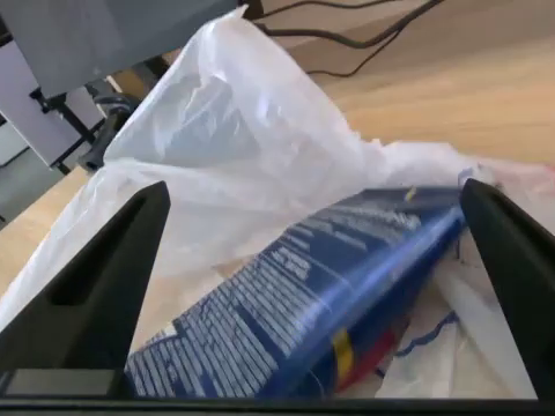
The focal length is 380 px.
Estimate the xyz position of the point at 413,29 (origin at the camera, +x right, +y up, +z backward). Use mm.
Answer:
(116, 152, -316)

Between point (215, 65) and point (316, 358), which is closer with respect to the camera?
point (316, 358)

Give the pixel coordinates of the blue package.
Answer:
(315, 302)

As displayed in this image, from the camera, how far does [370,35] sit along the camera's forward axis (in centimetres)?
34.6

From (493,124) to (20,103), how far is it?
2.985 feet

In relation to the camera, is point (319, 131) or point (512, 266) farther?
point (319, 131)

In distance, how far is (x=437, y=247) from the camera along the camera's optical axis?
0.422 ft

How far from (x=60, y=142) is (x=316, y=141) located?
88.7cm

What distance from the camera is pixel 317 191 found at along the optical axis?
177 mm

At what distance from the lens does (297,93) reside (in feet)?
0.552

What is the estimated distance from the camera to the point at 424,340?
0.130 m

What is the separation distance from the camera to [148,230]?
0.352 feet

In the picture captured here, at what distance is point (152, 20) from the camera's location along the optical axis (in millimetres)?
255

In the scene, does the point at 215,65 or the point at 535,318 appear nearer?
the point at 535,318

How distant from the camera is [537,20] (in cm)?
23.9

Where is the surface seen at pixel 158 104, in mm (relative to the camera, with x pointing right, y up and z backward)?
(-56, 49, -181)

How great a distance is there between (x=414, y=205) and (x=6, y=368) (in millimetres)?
127

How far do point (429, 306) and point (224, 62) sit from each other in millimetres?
132
